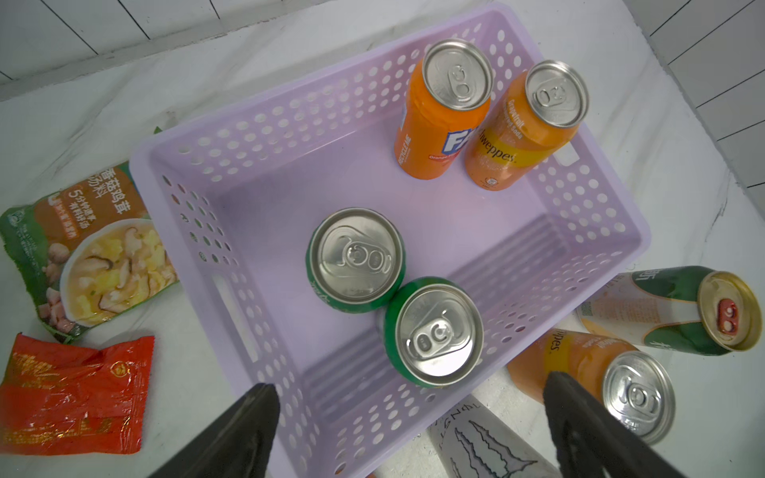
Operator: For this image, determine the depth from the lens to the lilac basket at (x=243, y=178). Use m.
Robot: In this image, the depth of the lilac basket at (x=243, y=178) is roughly 0.250 metres.
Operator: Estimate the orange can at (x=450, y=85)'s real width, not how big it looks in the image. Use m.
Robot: Edge to edge, the orange can at (x=450, y=85) spans 0.059 metres.
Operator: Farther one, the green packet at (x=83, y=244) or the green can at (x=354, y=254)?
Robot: Between the green packet at (x=83, y=244) and the green can at (x=354, y=254), the more distant from the lens is the green packet.
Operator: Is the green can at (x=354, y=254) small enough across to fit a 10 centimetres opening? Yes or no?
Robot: yes
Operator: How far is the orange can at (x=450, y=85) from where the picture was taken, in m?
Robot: The orange can at (x=450, y=85) is at a depth of 0.192 metres.
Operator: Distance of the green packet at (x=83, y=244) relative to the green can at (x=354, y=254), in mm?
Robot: Going straight from the green can at (x=354, y=254) to the green packet at (x=83, y=244) covers 242 millimetres.
